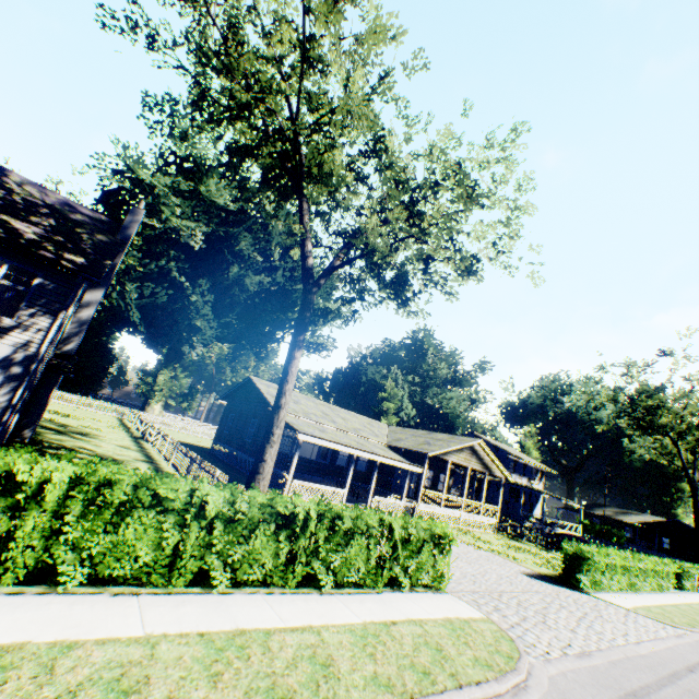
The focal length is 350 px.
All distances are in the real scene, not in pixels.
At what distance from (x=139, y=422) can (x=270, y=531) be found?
99.0ft

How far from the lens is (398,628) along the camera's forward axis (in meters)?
6.99

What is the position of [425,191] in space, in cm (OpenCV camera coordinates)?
(357, -742, 1642)

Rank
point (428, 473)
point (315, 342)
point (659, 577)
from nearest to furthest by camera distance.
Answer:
point (659, 577) → point (428, 473) → point (315, 342)

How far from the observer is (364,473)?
27609mm

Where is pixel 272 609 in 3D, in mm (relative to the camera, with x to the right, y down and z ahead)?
(-1401, 4740, 6359)

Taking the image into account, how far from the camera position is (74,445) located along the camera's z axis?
17.0 meters

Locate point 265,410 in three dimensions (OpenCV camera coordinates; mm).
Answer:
(-5857, 4249, 24500)

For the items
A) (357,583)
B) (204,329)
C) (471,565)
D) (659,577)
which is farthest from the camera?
(204,329)

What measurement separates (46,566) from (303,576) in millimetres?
4784

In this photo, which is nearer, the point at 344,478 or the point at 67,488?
the point at 67,488

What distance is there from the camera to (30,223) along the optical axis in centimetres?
1408

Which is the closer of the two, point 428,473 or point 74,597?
point 74,597

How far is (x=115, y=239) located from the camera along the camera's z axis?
17391 millimetres

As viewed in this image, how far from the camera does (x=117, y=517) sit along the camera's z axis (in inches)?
229

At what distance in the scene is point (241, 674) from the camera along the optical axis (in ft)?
14.8

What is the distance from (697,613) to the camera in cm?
1777

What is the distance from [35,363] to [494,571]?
19849 millimetres

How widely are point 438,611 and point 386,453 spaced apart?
1510 cm

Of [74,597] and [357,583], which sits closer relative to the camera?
[74,597]

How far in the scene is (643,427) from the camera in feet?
126

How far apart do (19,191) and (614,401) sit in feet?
175

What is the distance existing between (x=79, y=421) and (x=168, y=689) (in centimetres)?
2936
